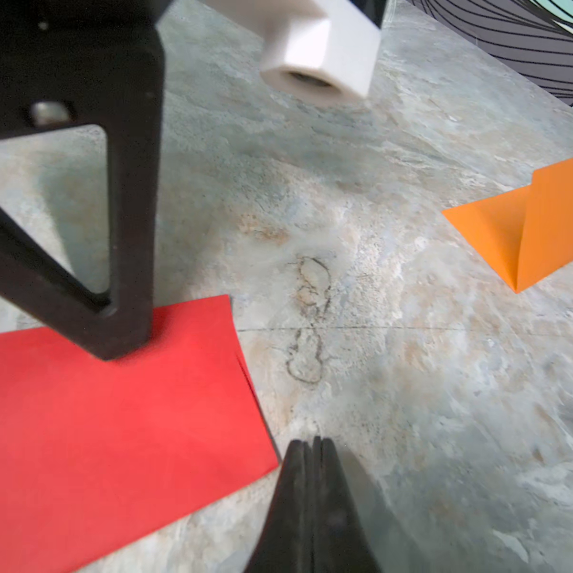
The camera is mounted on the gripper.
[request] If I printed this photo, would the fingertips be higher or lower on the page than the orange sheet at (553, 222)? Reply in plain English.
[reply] The fingertips are lower in the photo.
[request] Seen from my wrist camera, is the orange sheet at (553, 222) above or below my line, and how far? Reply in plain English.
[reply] According to the wrist camera, the orange sheet at (553, 222) sits relative to the claw's center line at 3.8cm up.
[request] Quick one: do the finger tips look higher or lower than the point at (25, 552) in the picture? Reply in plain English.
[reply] The finger tips are higher in the picture.
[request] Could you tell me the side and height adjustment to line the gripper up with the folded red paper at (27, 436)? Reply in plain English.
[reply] Lining the jaws up with the folded red paper at (27, 436) requires a translation of 7.7cm to the left and 1.4cm up.
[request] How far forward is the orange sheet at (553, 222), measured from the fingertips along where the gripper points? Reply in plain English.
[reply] Only counting the approach direction, the orange sheet at (553, 222) is forward of the fingertip plane by 10.5cm.
